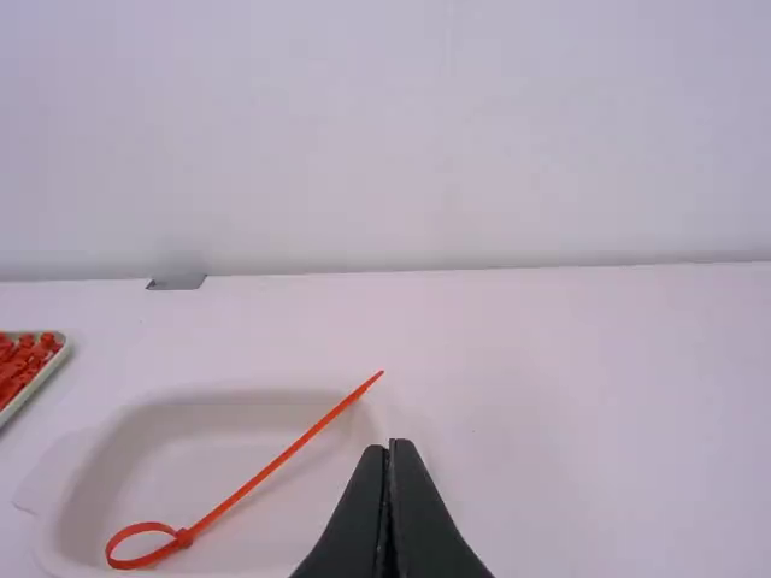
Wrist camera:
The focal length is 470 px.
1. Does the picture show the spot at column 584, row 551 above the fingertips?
no
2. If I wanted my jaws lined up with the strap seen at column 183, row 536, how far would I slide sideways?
123 mm to the left
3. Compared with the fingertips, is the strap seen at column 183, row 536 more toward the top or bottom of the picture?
bottom
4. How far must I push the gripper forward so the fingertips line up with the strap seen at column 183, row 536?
117 mm
